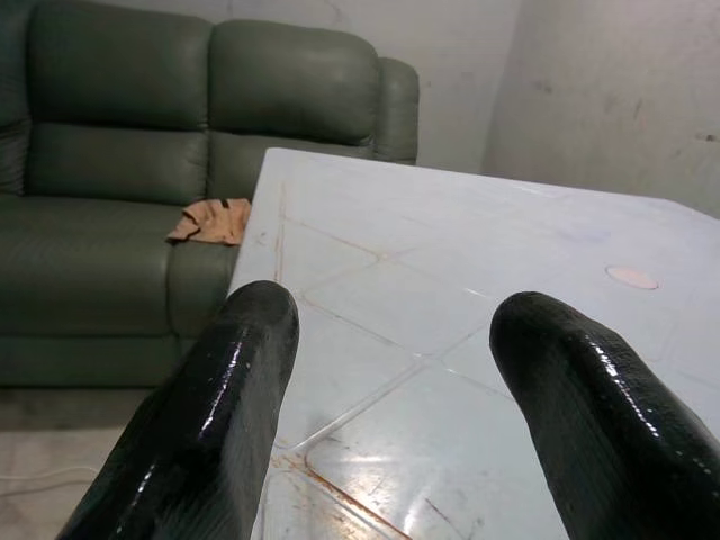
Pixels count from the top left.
distance camera the spot at column 14, row 300 Answer: It's 0.889 m away.
Depth estimate for the spot at column 701, row 380, please. Answer: 0.316 m.
0.1 m — is the spot at column 376, row 309 closer than that to the camera? Write 1 for yes and 0 for no. Answer: 0
What's the spatial distance between the spot at column 46, row 272 and the spot at column 376, row 309? Answer: Best guess: 0.839 m.
distance camera the spot at column 46, row 272 Answer: The depth is 0.893 m.
